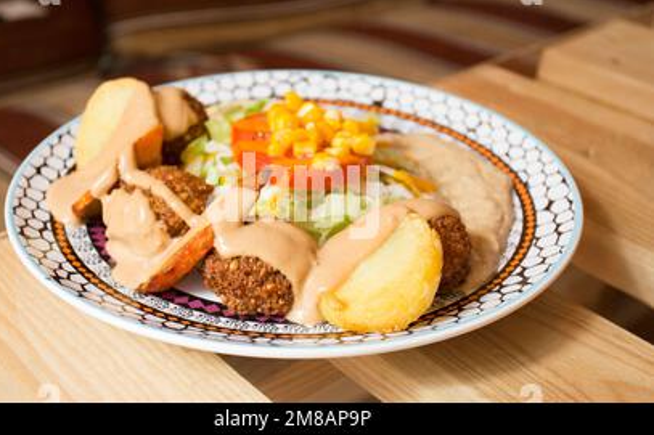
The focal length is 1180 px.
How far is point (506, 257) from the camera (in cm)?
55.4
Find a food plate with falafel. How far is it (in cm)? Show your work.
Position in the image: (291, 211)
Edges: (7, 206), (580, 220)
Span in pixels = sqrt((580 - 7)^2 + (220 - 206)^2) = 573 px
Physical span: about 27.2 cm
Depth = focal length * physical span / span in pixels = 1180 * 27.2 / 573 = 56.0 cm
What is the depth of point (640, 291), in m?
0.573
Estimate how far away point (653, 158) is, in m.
0.674
